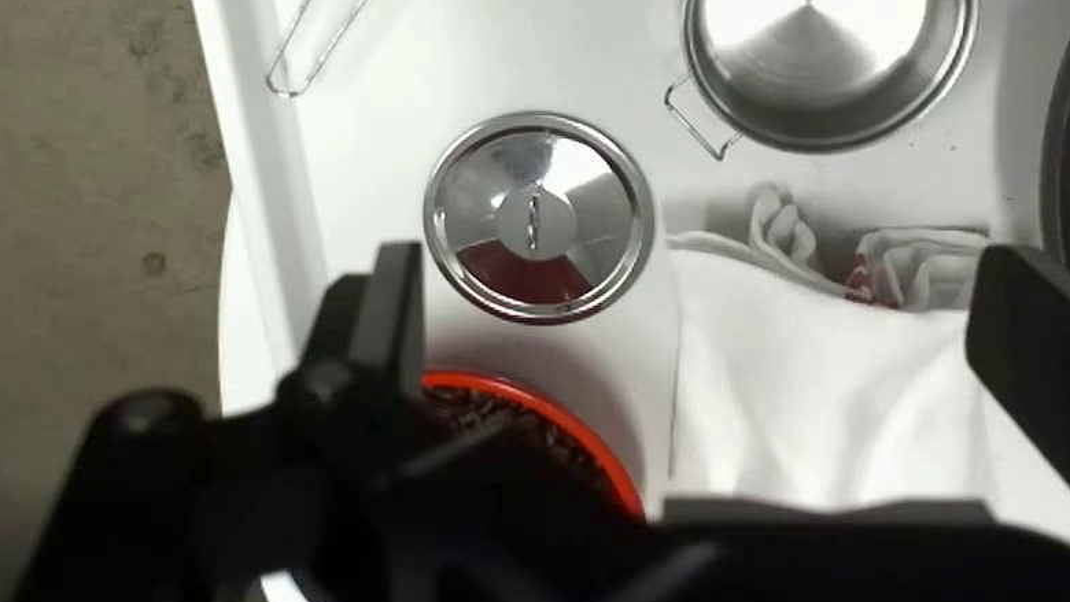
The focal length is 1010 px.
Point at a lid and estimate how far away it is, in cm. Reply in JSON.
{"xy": [535, 205], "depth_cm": 43.2}
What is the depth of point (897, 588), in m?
0.088
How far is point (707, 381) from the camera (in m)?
0.421
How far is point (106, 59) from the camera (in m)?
1.269
